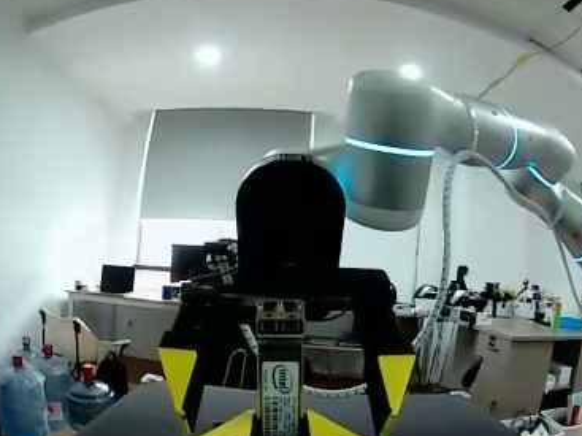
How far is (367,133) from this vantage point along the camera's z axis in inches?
12.84

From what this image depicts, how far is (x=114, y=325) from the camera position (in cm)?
292.2

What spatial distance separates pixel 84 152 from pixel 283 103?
188.1 centimetres

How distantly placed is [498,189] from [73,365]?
12.806 ft

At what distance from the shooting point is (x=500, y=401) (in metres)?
1.418

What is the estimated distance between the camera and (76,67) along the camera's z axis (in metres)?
2.161

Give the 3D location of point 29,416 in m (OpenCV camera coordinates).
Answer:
(-1.322, 0.902, 1.053)

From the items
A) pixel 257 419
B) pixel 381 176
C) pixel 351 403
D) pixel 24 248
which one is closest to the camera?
pixel 257 419

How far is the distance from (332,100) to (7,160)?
2676mm

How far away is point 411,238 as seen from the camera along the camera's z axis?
3017 mm

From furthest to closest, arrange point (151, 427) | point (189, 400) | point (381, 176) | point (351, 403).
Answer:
point (351, 403) > point (151, 427) > point (381, 176) > point (189, 400)

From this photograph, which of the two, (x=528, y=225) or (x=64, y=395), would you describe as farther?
(x=528, y=225)

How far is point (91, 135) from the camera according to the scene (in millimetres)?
2636

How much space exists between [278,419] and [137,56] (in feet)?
9.093

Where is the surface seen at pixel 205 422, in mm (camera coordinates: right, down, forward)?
(-131, 305, 424)

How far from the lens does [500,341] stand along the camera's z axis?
1.567 m

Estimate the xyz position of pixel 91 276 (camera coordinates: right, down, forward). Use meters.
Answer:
(-1.876, 0.471, 2.701)

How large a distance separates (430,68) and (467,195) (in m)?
1.376

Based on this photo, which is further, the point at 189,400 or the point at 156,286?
the point at 156,286

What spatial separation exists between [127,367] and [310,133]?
2827 mm

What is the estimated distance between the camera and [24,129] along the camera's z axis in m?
1.739

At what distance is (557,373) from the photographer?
1.496 m

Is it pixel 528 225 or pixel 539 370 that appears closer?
pixel 539 370
